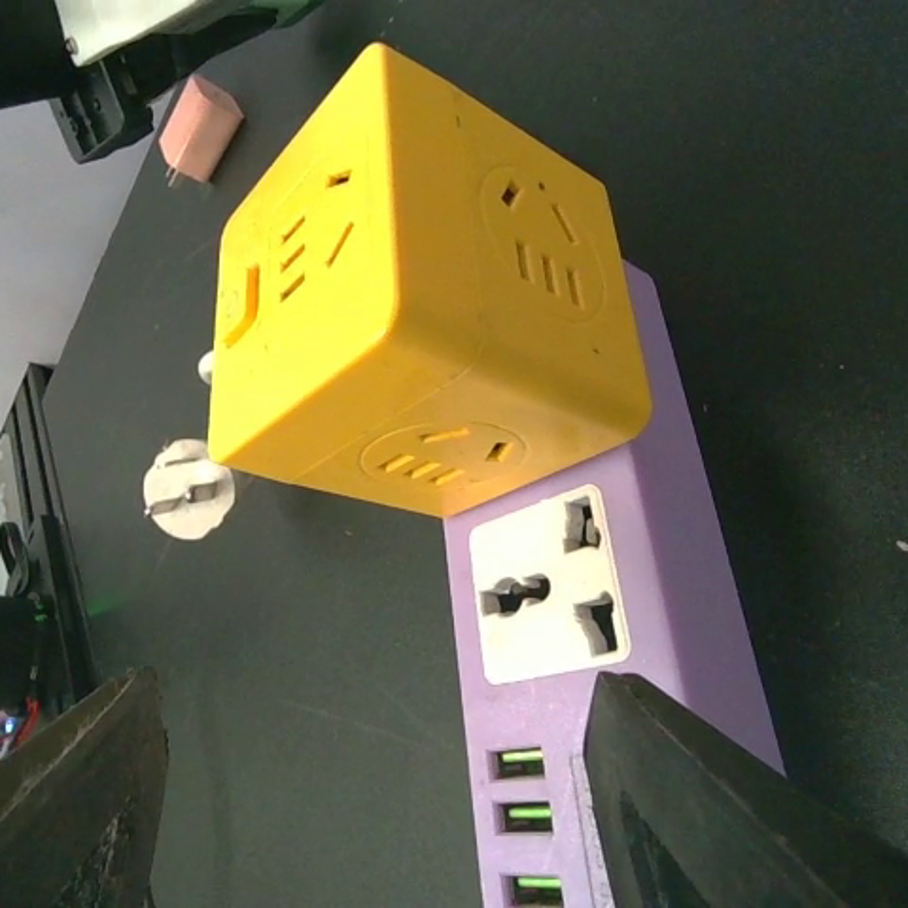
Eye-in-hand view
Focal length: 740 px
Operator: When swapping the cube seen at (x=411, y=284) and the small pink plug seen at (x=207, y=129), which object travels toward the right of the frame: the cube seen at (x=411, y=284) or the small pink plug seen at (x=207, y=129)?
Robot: the small pink plug
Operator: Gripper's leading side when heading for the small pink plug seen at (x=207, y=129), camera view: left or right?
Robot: left
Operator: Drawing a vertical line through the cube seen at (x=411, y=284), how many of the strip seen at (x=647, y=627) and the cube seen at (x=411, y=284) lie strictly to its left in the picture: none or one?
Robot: none
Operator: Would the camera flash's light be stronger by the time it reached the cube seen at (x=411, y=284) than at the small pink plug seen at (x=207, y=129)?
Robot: yes
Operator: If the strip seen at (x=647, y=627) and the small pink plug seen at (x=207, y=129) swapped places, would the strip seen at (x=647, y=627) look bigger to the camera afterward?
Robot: no
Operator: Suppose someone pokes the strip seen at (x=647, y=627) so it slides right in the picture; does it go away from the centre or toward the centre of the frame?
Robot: away from the centre
